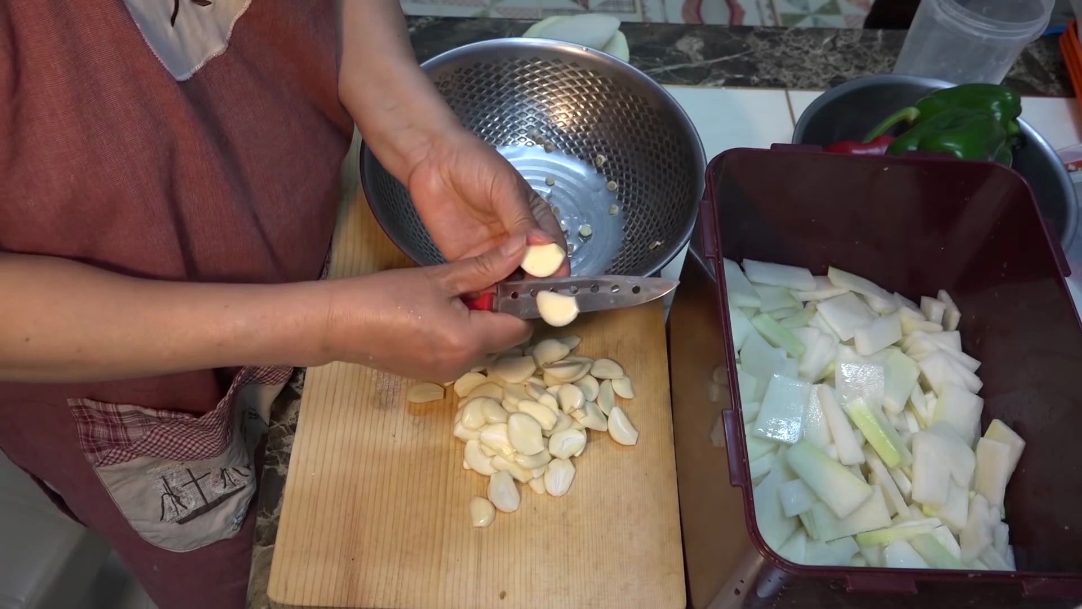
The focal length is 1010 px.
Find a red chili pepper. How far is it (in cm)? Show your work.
Location: (863, 146)
Edge pixels: (824, 150), (892, 141)
Apparent size = sqrt((892 - 824)^2 + (150 - 141)^2) = 69 px
Real size: about 6.2 cm
Depth = focal length * real size / apparent size = 1010 * 6.2 / 69 = 90.8 cm
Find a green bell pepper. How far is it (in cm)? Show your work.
Location: (956, 101)
Edge pixels: (865, 138), (1020, 98)
Apparent size = sqrt((1020 - 865)^2 + (138 - 98)^2) = 160 px
Real size: about 14.4 cm
Depth = focal length * real size / apparent size = 1010 * 14.4 / 160 = 90.9 cm
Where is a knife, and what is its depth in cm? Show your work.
Location: (577, 288)
Edge pixels: (464, 301), (678, 282)
Apparent size = sqrt((678 - 464)^2 + (301 - 282)^2) = 215 px
Real size: about 15.3 cm
Depth = focal length * real size / apparent size = 1010 * 15.3 / 215 = 71.9 cm
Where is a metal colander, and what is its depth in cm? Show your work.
Location: (569, 152)
Edge pixels: (365, 152), (703, 188)
Apparent size = sqrt((703 - 365)^2 + (188 - 152)^2) = 340 px
Real size: about 30.4 cm
Depth = focal length * real size / apparent size = 1010 * 30.4 / 340 = 90.3 cm
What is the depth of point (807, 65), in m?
1.09
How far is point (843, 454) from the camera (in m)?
0.75
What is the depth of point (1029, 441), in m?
0.74
